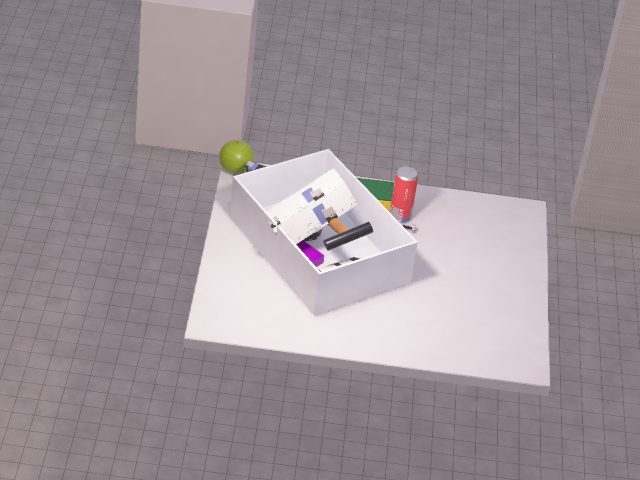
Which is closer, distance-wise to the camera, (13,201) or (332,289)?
(332,289)

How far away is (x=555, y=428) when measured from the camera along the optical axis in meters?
4.803

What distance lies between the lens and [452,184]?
5.595 meters

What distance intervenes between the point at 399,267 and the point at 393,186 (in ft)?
1.082

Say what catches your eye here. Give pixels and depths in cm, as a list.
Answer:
- hammer [345,233]: 397.3 cm
- box [312,206]: 401.8 cm

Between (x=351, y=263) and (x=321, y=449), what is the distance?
87.4 cm

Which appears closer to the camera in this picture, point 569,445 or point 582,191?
point 569,445

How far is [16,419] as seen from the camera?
4630 mm

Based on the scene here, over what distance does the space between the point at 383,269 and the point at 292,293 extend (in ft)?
0.691

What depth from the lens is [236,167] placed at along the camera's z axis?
429.9 cm

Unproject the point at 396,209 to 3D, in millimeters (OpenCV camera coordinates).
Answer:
(180, -72, 4232)

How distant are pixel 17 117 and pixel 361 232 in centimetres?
199.3

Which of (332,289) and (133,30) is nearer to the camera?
(332,289)

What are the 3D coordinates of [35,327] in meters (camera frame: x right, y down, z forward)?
(-0.776, 0.239, 4.904)

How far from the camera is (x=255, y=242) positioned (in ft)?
13.542

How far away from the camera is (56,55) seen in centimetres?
592.4

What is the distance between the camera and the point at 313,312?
3971 millimetres

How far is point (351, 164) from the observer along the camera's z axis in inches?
221.38
